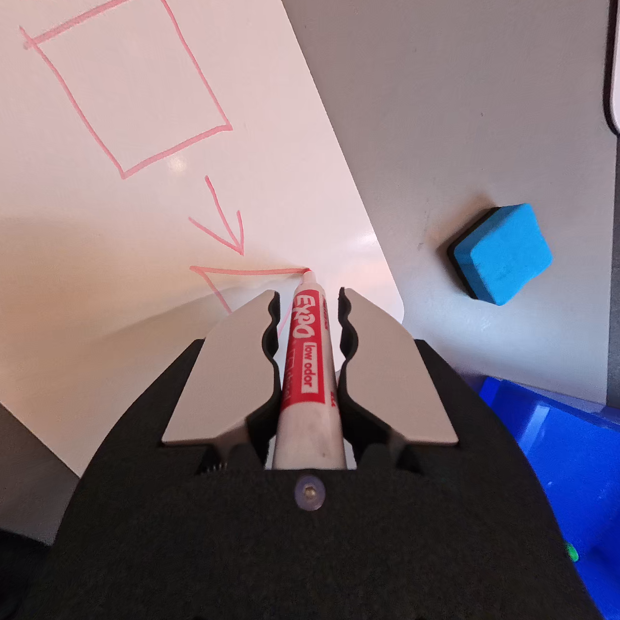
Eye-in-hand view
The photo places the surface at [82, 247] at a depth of 0.133 m.
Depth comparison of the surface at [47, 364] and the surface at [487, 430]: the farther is the surface at [47, 364].
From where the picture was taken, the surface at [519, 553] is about 0.043 m away.
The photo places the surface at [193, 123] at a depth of 0.132 m.
